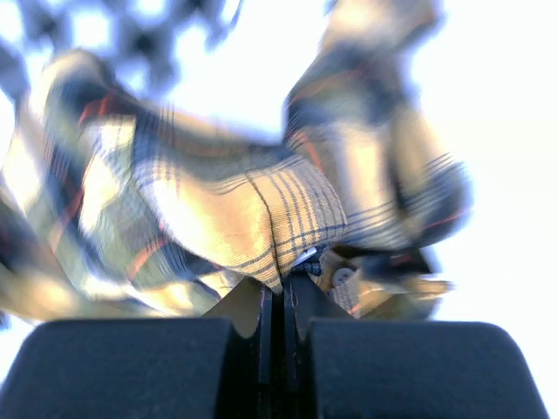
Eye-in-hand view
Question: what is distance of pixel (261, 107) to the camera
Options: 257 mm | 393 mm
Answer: 393 mm

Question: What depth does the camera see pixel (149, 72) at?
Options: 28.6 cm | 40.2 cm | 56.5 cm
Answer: 40.2 cm

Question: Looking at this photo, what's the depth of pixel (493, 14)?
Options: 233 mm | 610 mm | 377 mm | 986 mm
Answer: 377 mm

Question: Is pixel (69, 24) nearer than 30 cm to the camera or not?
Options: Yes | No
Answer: No

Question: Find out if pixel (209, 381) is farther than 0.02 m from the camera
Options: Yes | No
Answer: Yes

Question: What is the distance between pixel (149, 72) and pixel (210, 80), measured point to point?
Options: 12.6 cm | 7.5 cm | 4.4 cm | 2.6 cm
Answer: 7.5 cm

